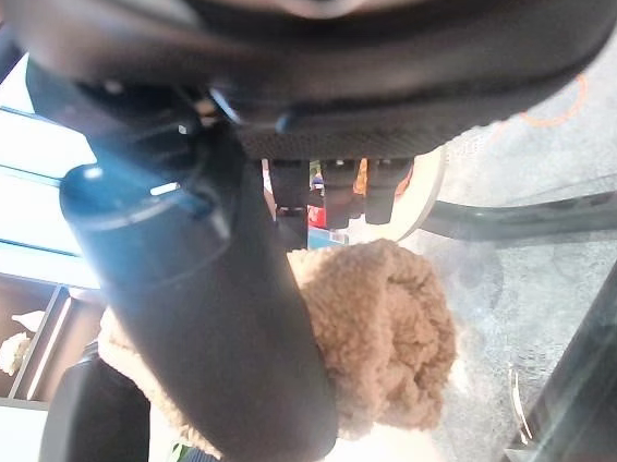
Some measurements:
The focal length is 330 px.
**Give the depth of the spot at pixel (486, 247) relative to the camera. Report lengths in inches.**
29.7 in

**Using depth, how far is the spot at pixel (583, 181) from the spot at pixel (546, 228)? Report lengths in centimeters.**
11.0 cm

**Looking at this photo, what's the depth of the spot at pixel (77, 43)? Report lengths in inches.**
1.9 in

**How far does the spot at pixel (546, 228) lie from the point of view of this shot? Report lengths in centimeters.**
61.0 cm

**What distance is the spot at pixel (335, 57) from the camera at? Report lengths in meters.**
0.051 m

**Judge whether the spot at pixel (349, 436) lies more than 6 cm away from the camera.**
yes

